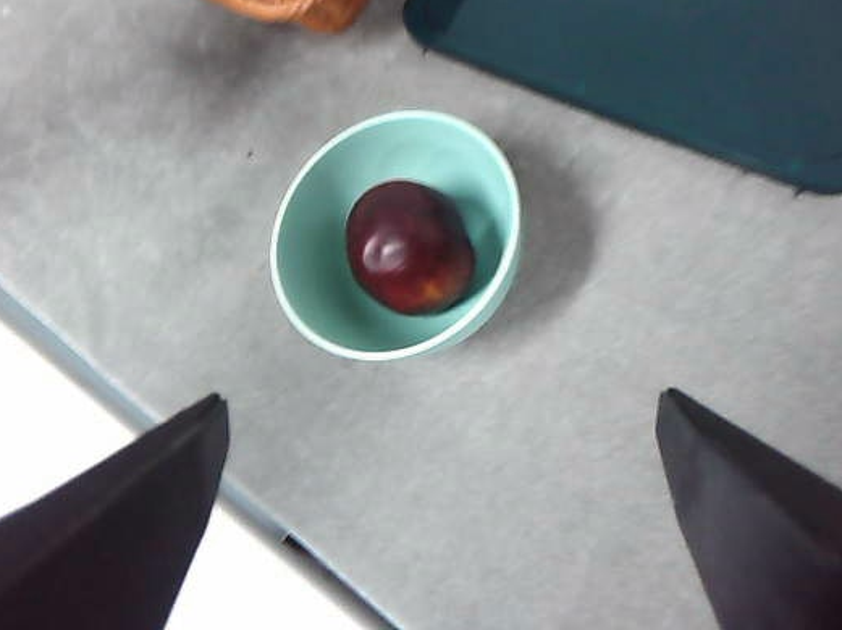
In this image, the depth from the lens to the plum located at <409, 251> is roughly 31.9 centimetres.
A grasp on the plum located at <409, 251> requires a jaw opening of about 5.5 centimetres.
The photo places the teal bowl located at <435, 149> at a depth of 35.7 centimetres.
